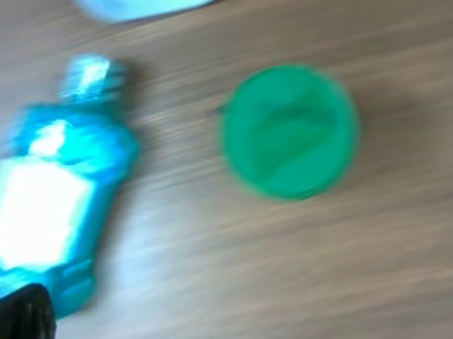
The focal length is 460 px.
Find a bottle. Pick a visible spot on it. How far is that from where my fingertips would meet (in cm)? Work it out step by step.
Where the fingertips would meet: pixel (275, 307), depth ≈ 9.5 cm
Bottle: pixel (63, 173), depth ≈ 28.9 cm
Ahead = object depth − fingertip depth = 28.9 − 9.5 = 19.4 cm
Right of the fingertips ≈ -13.3 cm
Down from the fingertips ≈ -1.3 cm
Straight-line distance = √(ahead² + right² + down²) = √(19.4² + (-13.3)² + (-1.3)²) = 23.6 cm
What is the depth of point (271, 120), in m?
0.224
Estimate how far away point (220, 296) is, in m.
0.298
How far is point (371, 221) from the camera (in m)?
0.291
